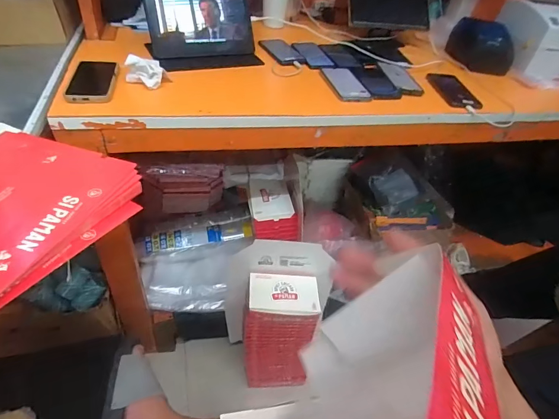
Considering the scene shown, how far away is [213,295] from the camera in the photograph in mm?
1146

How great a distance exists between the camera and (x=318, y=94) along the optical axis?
0.81 metres

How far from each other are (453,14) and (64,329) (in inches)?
61.37

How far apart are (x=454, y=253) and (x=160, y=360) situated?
102.2cm

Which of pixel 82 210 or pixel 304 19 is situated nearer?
pixel 82 210

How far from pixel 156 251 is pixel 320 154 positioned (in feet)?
2.15

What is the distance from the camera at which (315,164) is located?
4.924 ft

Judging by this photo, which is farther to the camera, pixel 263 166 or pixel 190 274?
pixel 263 166

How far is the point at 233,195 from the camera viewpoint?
1.40 metres

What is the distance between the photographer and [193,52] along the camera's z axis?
2.868ft

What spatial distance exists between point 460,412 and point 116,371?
591 mm

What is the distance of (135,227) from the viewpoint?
48.62 inches

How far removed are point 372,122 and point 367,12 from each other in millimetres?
841

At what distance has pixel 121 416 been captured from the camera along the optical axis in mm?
527

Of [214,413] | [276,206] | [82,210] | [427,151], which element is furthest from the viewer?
[427,151]

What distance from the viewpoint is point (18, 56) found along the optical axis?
78.8cm

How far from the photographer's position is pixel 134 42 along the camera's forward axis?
0.91 m

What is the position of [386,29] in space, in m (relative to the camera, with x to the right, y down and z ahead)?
(0.342, -0.574, 1.147)

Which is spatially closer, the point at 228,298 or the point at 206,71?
the point at 206,71

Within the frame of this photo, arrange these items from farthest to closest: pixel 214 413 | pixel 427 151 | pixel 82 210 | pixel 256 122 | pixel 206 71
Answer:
pixel 427 151
pixel 214 413
pixel 206 71
pixel 256 122
pixel 82 210

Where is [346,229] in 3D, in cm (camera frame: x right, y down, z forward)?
(21.4, 6.6, 116.0)

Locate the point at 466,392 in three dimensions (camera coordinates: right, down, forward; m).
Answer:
(0.078, 0.076, 0.150)

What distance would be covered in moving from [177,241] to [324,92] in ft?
2.16
